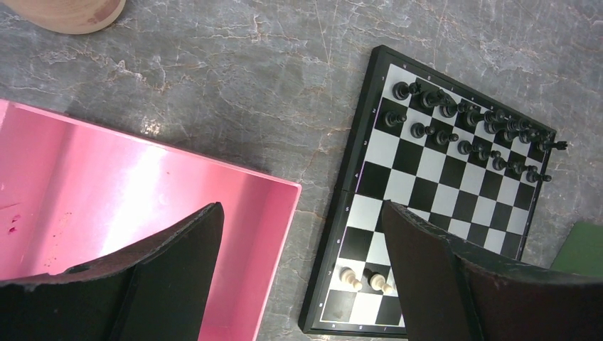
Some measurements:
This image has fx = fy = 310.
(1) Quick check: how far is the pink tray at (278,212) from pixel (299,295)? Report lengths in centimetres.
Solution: 11.3
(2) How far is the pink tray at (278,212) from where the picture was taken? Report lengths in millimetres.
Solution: 234
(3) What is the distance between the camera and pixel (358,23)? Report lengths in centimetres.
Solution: 29.3
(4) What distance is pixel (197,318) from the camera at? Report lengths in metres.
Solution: 0.111
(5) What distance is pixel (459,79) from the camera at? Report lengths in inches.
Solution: 13.5
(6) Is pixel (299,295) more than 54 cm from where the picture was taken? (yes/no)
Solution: No
